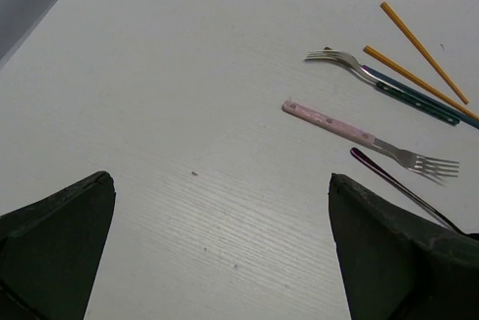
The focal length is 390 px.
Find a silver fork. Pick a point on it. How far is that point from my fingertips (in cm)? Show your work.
Where the fingertips would meet: pixel (219, 181), depth ≈ 14.9 cm
Silver fork: pixel (425, 165), depth ≈ 46.2 cm
Ahead = object depth - fingertip depth = 46.2 - 14.9 = 31.3 cm
Right of the fingertips ≈ 23.6 cm
Down from the fingertips ≈ 1.7 cm
Distance = √(ahead² + right² + down²) = √(31.3² + 23.6² + 1.7²) = 39.2 cm
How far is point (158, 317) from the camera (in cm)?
35.2
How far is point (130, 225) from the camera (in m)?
0.384
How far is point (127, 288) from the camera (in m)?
0.359
